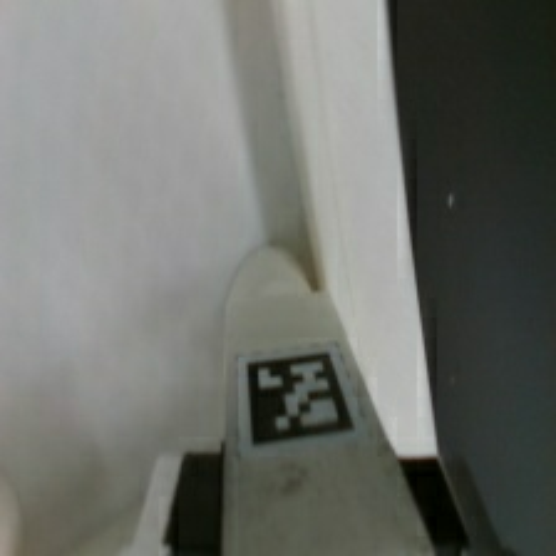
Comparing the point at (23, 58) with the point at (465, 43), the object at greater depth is the point at (465, 43).
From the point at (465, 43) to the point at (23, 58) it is fifteen centimetres.
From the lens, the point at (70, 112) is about thirteen centimetres away.
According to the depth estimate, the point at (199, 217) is fourteen centimetres from the camera.
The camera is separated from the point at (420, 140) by fifteen centimetres.
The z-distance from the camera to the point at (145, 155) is thirteen centimetres.
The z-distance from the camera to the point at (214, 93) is thirteen centimetres.
